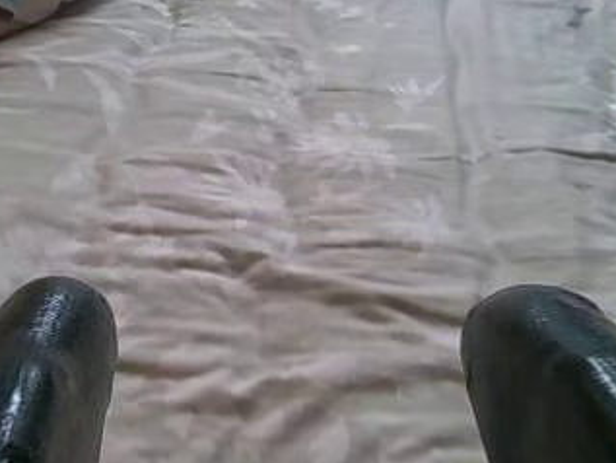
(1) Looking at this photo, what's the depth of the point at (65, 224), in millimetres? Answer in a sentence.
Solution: The distance from the camera to the point at (65, 224) is 539 millimetres.
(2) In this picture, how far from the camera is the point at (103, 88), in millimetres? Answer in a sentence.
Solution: The point at (103, 88) appears at a camera distance of 686 millimetres.
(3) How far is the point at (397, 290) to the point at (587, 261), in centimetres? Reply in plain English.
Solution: Straight-line distance, the point at (397, 290) to the point at (587, 261): 14.0 centimetres.
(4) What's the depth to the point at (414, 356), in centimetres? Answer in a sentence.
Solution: The distance from the camera to the point at (414, 356) is 47.0 centimetres.
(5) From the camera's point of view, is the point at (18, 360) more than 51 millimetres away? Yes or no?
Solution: yes
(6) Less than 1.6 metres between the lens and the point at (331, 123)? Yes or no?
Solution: yes
